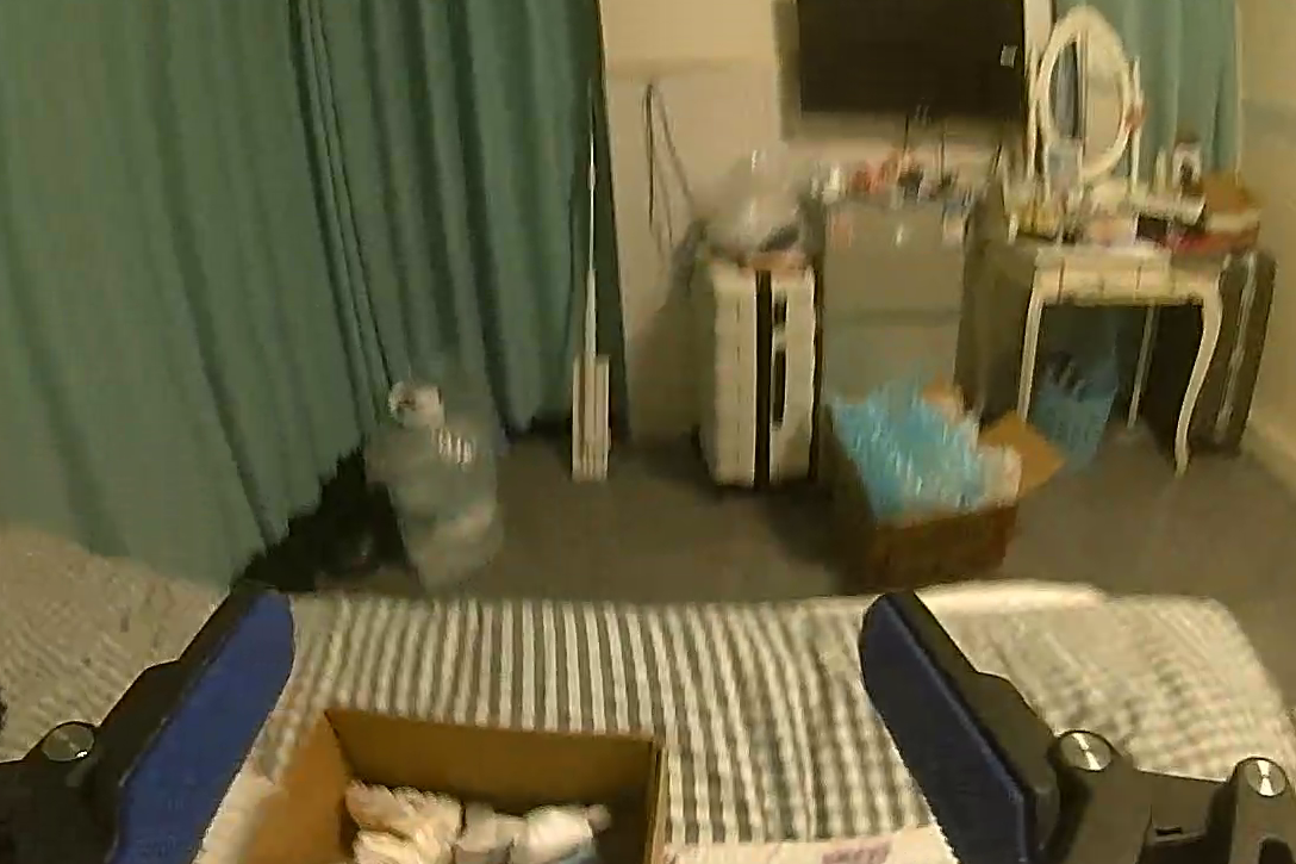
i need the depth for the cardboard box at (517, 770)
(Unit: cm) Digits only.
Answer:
42
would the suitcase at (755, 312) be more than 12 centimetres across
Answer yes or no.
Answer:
yes
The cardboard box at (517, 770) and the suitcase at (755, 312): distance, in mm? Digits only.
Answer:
1453
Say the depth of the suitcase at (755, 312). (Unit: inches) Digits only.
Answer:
68
